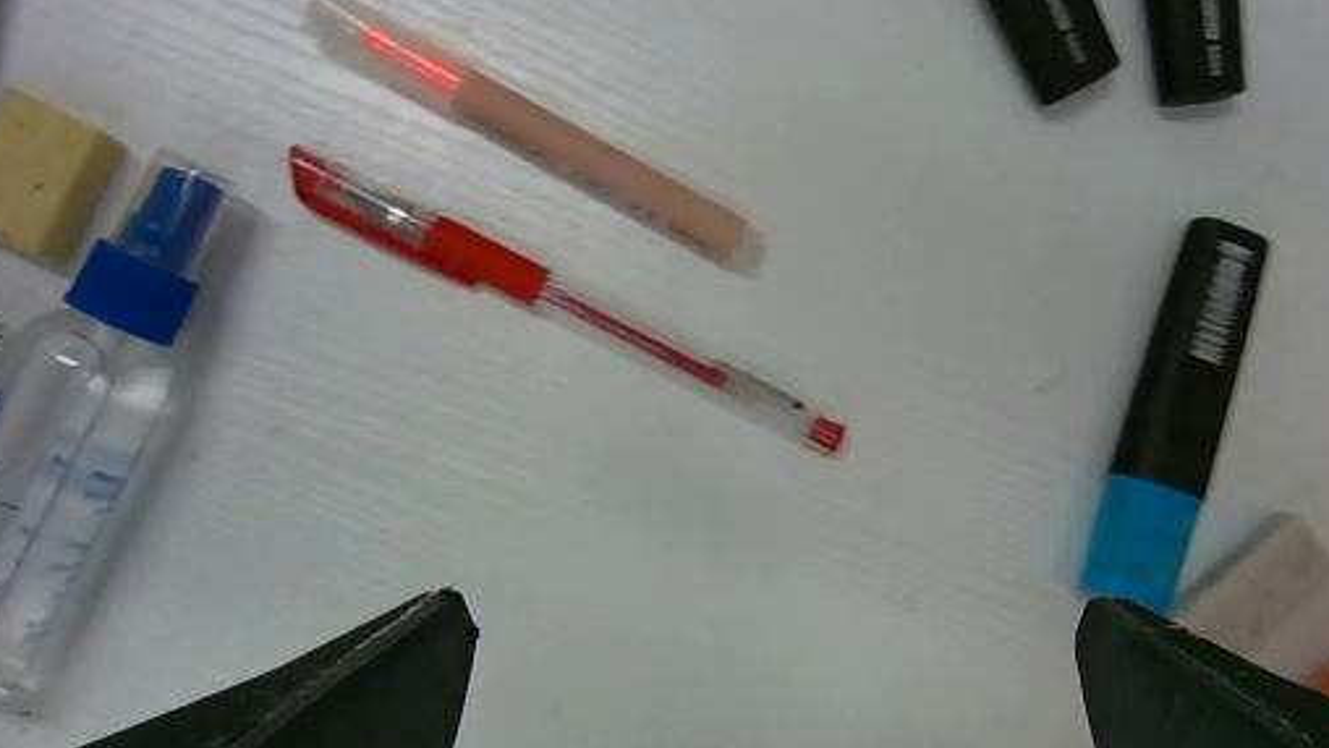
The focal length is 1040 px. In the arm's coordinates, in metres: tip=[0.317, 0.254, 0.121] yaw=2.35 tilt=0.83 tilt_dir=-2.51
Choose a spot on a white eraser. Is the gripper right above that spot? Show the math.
White eraser: at (1249, 571)
Going straight down, the gripper lands at: (706, 540)
Error right in the picture ≈ 0.146 m
Error up in the picture ≈ -0.010 m
Picture right, in the arm's axes = (cos(yaw), sin(yaw)) = (cos(2.35), sin(2.35)) = (-0.703, 0.711)
Picture up, in the arm's axes = (-sin(yaw), cos(yaw)) = (-0.711, -0.703)
Move = error right · picture right + error up · picture up = 0.146 · (-0.703, 0.711) + (-0.010) · (-0.711, -0.703) = (-0.096, 0.111) m
New position = tip + move = (0.317, 0.254) + (-0.096, 0.111) = (0.221, 0.365) m
Distance to move = √((-0.096)² + 0.111²) = 0.147 m
Lined up (within 0.02 m)? 0.147 ≥ 0.02, so no
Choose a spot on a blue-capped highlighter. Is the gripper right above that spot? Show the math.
Blue-capped highlighter: at (1178, 417)
Going straight down, the gripper lands at: (706, 540)
Error right in the picture ≈ 0.122 m
Error up in the picture ≈ 0.031 m
Picture right, in the arm's axes = (cos(yaw), sin(yaw)) = (cos(2.35), sin(2.35)) = (-0.703, 0.711)
Picture up, in the arm's axes = (-sin(yaw), cos(yaw)) = (-0.711, -0.703)
Move = error right · picture right + error up · picture up = 0.122 · (-0.703, 0.711) + 0.031 · (-0.711, -0.703) = (-0.108, 0.065) m
New position = tip + move = (0.317, 0.254) + (-0.108, 0.065) = (0.209, 0.319) m
Distance to move = √((-0.108)² + 0.065²) = 0.126 m
Lined up (within 0.02 m)? 0.126 ≥ 0.02, so no
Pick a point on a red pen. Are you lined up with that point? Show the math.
Red pen: at (555, 294)
Going straight down, the gripper lands at: (706, 540)
Error right in the picture ≈ -0.036 m
Error up in the picture ≈ 0.063 m
Picture right, in the arm's axes = (cos(yaw), sin(yaw)) = (cos(2.35), sin(2.35)) = (-0.703, 0.711)
Picture up, in the arm's axes = (-sin(yaw), cos(yaw)) = (-0.711, -0.703)
Move = error right · picture right + error up · picture up = -0.036 · (-0.703, 0.711) + 0.063 · (-0.711, -0.703) = (-0.019, -0.070) m
New position = tip + move = (0.317, 0.254) + (-0.019, -0.070) = (0.298, 0.184) m
Distance to move = √((-0.019)² + (-0.070)²) = 0.073 m
Lined up (within 0.02 m)? 0.073 ≥ 0.02, so no
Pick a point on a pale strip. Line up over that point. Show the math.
Pale strip: at (529, 129)
Going straight down, the gripper lands at: (706, 540)
Error right in the picture ≈ -0.042 m
Error up in the picture ≈ 0.101 m
Picture right, in the arm's axes = (cos(yaw), sin(yaw)) = (cos(2.35), sin(2.35)) = (-0.703, 0.711)
Picture up, in the arm's axes = (-sin(yaw), cos(yaw)) = (-0.711, -0.703)
Move = error right · picture right + error up · picture up = -0.042 · (-0.703, 0.711) + 0.101 · (-0.711, -0.703) = (-0.042, -0.101) m
New position = tip + move = (0.317, 0.254) + (-0.042, -0.101) = (0.275, 0.153) m
Distance to move = √((-0.042)² + (-0.101)²) = 0.109 m
Lined up before the move (within 0.02 m)? 0.109 ≥ 0.02, so no
